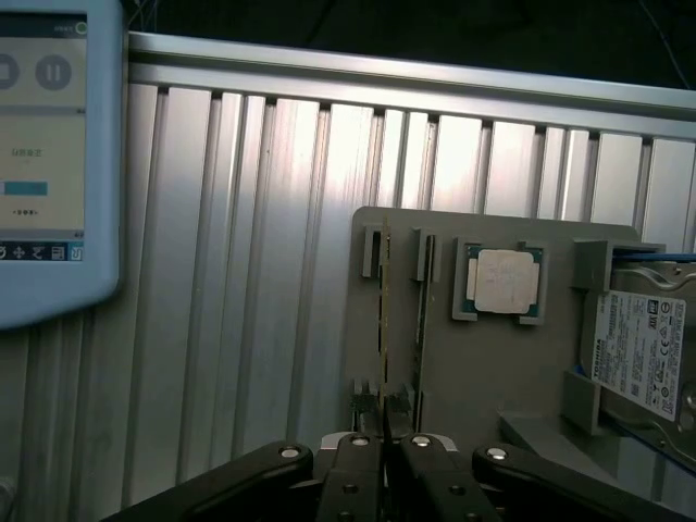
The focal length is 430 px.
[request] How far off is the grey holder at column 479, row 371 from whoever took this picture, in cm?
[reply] 30.8
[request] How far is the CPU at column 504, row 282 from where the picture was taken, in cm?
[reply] 29.4
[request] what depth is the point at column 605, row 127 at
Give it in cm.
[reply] 31.3
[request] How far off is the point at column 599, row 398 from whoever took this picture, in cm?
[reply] 27.2
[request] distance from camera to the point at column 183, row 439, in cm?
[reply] 31.5
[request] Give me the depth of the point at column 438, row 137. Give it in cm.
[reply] 31.3
